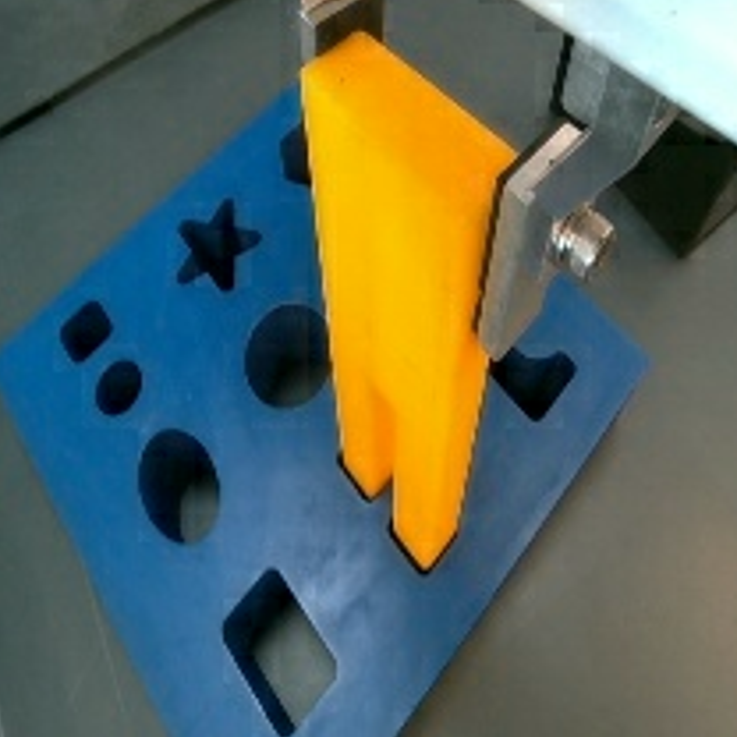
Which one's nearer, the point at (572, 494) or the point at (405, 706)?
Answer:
point at (405, 706)
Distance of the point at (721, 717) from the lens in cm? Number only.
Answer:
24.5
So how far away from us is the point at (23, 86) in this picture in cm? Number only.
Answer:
39.6
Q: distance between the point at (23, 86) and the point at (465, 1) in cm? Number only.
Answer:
33.0
